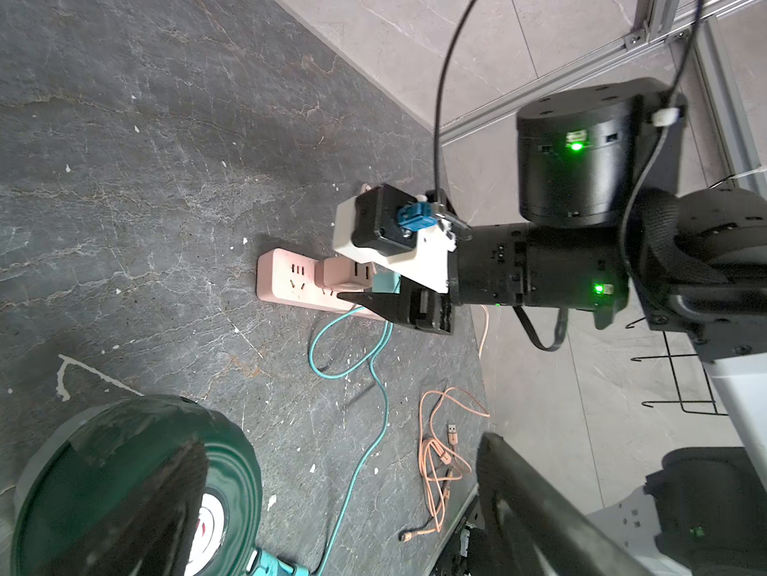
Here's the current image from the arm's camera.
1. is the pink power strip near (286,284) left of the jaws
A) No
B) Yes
B
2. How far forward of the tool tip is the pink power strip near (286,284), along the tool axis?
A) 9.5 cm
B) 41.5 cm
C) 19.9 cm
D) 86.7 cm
C
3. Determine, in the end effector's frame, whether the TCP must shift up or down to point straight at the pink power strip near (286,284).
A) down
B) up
A
